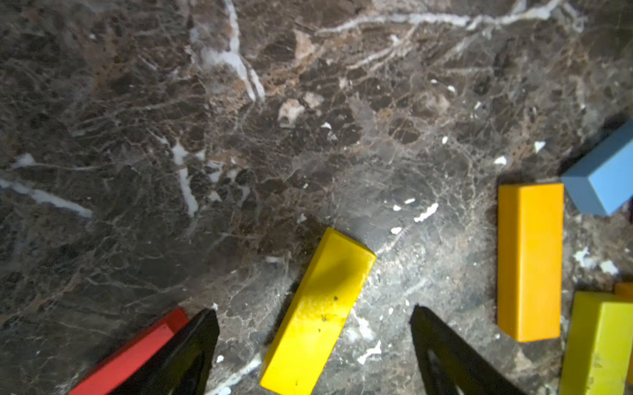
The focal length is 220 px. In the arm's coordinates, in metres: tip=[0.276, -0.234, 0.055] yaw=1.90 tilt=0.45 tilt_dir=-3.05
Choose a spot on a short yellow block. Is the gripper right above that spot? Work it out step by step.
Short yellow block: pixel (318, 315)
Where the gripper would land: (307, 293)
Gap right in the image ≈ 0.007 m
Gap up in the image ≈ -0.012 m
Image right, in the arm's axes = (cos(yaw), sin(yaw)) = (cos(1.90), sin(1.90)) = (-0.323, 0.946)
Image up, in the arm's axes = (-sin(yaw), cos(yaw)) = (-0.946, -0.323)
Move = gap right × image right + gap up × image up = 0.007 × (-0.323, 0.946) + (-0.012) × (-0.946, -0.323) = (0.009, 0.010) m
Target = tip + move = (0.276, -0.234) + (0.009, 0.010) = (0.285, -0.224) m
Length of the move = √(0.009² + 0.010²) = 0.013 m
Lined up (within 0.02 m)? 0.013 < 0.02, so yes
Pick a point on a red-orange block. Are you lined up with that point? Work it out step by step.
Red-orange block: pixel (137, 353)
Where the gripper would land: (307, 293)
Gap right in the image ≈ -0.086 m
Gap up in the image ≈ -0.027 m
Image right, in the arm's axes = (cos(yaw), sin(yaw)) = (cos(1.90), sin(1.90)) = (-0.323, 0.946)
Image up, in the arm's axes = (-sin(yaw), cos(yaw)) = (-0.946, -0.323)
Move = gap right × image right + gap up × image up = -0.086 × (-0.323, 0.946) + (-0.027) × (-0.946, -0.323) = (0.053, -0.073) m
Target = tip + move = (0.276, -0.234) + (0.053, -0.073) = (0.329, -0.307) m
Length of the move = √(0.053² + (-0.073)²) = 0.090 m
Lined up (within 0.02 m)? 0.090 ≥ 0.02, so no
